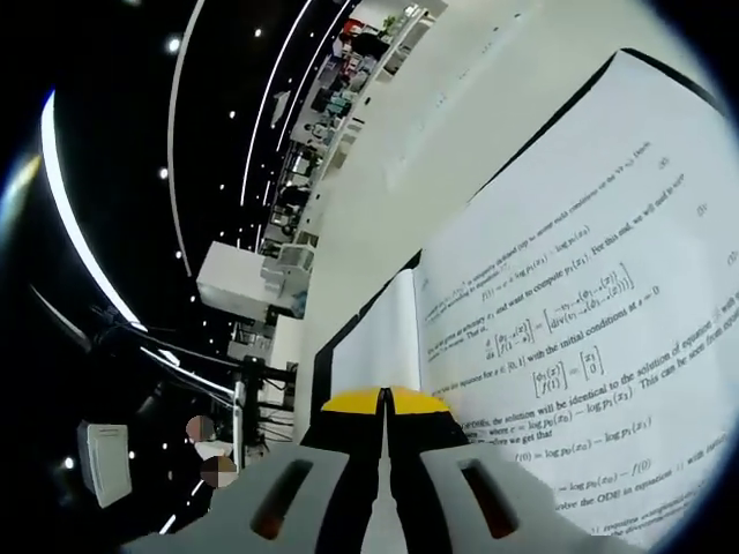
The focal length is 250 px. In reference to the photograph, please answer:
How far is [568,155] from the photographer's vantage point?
62 mm

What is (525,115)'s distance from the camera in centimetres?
9.5

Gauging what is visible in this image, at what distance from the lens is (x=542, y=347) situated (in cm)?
6.1

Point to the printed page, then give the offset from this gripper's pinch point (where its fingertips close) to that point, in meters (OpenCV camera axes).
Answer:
(577, 266), offset (0.056, -0.067, -0.069)

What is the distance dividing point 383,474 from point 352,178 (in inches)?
21.58

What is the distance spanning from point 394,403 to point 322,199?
8.214 ft

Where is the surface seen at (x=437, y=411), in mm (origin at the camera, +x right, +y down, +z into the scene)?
(22, 50, 83)

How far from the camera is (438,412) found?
0.082m

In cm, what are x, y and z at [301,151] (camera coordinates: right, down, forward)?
(-180.3, -302.7, 487.5)

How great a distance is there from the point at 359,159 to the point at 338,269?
0.310m

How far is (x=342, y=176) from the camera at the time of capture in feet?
2.340

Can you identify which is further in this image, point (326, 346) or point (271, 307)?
point (271, 307)

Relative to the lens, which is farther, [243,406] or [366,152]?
[366,152]

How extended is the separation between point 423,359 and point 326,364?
0.744 ft

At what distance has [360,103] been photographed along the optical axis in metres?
1.661

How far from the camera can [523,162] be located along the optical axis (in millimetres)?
83

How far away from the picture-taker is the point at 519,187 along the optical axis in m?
0.084
